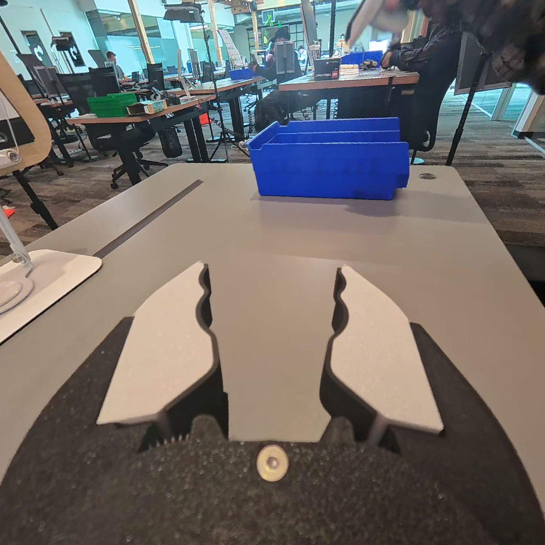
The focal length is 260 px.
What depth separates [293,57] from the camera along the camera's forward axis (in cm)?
338.6

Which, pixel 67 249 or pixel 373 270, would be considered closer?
pixel 373 270

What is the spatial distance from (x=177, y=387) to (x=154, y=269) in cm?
34.7

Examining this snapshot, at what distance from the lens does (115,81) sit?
355.9 cm

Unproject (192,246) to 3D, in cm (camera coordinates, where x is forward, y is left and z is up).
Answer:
(42.3, 12.9, 4.0)

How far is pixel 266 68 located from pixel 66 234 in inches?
169.67

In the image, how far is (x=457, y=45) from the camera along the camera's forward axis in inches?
55.72

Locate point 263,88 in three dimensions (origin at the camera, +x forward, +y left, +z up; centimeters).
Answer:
(431.9, 13.2, 292.0)

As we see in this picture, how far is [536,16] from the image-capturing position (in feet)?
1.10

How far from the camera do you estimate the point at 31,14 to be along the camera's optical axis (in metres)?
5.10

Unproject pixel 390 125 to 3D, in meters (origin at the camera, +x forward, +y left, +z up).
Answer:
(0.575, -0.257, 0.315)

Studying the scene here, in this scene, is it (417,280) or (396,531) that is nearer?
(396,531)

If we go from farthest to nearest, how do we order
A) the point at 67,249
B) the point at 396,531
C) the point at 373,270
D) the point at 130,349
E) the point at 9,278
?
the point at 67,249 → the point at 9,278 → the point at 373,270 → the point at 130,349 → the point at 396,531

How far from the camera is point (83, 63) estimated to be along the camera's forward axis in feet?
17.15

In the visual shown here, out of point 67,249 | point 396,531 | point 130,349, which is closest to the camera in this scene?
point 396,531

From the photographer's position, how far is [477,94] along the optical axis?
491.0cm

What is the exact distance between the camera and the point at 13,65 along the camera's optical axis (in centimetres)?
484.8

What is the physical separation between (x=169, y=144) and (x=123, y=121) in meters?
1.22

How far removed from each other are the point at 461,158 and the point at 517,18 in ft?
10.38

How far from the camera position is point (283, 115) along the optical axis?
151.68 inches

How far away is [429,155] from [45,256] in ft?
11.65

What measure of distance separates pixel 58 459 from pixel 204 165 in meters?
0.81
